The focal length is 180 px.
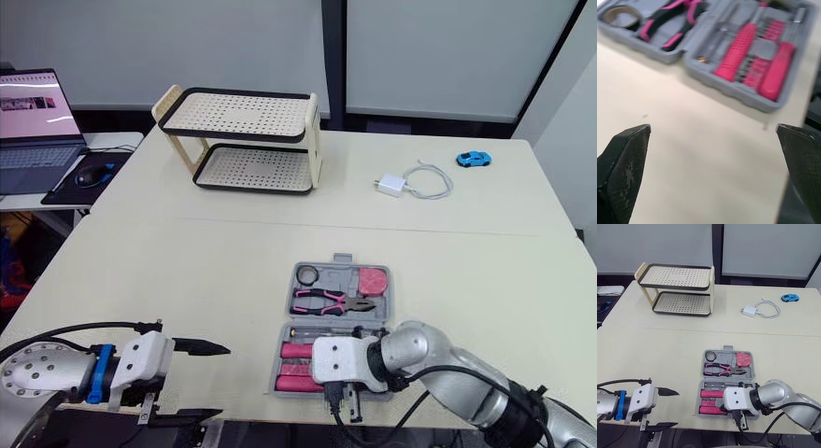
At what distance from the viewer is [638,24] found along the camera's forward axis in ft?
0.732

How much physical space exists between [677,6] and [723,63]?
10.6 cm

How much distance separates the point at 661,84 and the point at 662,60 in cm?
2.9

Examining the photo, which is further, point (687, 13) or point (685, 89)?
point (687, 13)

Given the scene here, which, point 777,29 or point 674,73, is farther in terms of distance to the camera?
point 777,29

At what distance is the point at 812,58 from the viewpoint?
0.260 meters

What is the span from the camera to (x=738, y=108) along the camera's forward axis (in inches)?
8.22

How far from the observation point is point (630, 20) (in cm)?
22.3

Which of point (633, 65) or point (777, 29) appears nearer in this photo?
point (633, 65)

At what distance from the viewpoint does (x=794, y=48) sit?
0.240 metres

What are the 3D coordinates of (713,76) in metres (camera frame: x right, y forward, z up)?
(0.005, 0.196, 0.038)

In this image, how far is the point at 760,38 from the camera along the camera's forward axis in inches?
9.61

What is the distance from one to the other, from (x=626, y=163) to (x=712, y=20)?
222mm

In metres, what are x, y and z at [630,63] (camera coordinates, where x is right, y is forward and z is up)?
(-0.091, 0.208, 0.057)

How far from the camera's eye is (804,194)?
7.7cm

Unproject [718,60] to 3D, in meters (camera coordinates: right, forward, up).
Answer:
(0.011, 0.223, 0.062)

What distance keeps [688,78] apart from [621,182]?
165 mm

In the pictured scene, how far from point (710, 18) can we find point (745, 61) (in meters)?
0.075

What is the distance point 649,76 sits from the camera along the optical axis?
0.205 metres

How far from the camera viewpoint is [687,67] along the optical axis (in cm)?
20.0

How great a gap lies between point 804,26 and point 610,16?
264 millimetres
